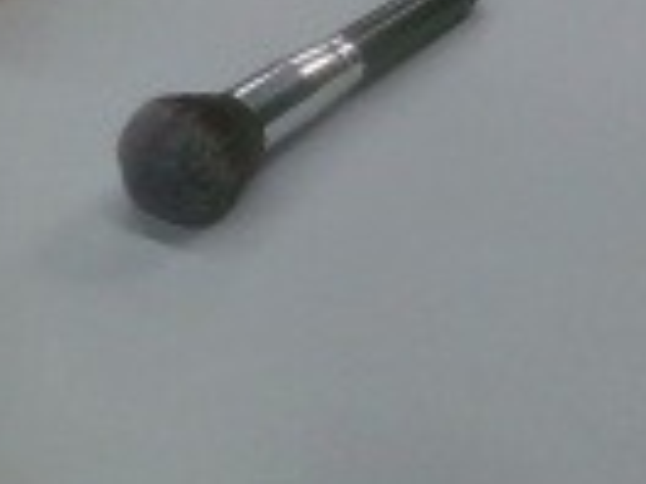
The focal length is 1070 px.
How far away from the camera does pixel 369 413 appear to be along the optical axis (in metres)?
0.22

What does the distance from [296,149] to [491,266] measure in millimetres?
72

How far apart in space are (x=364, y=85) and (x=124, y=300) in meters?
0.12

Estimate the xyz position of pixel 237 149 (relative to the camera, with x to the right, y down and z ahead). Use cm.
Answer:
(-2.2, -2.4, 26.7)

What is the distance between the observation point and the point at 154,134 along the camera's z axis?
0.864 feet

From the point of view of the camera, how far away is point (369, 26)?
0.33 m

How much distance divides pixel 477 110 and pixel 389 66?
1.34 inches

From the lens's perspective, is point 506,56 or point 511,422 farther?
point 506,56

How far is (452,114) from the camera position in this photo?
317 mm

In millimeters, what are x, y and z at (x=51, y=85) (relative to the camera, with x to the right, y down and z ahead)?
(-87, -50, 332)

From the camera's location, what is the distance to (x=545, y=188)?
28.6 centimetres

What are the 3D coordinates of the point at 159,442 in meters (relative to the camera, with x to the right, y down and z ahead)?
(-0.033, 0.040, 0.216)

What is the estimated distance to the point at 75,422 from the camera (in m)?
0.22

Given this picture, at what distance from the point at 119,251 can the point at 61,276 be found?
0.62 inches

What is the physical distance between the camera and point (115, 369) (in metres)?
0.23

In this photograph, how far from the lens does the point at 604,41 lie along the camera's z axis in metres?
0.35

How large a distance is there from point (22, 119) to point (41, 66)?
0.03 meters

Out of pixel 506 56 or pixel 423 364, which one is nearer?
pixel 423 364

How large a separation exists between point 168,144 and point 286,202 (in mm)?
37

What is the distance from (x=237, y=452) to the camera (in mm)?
214
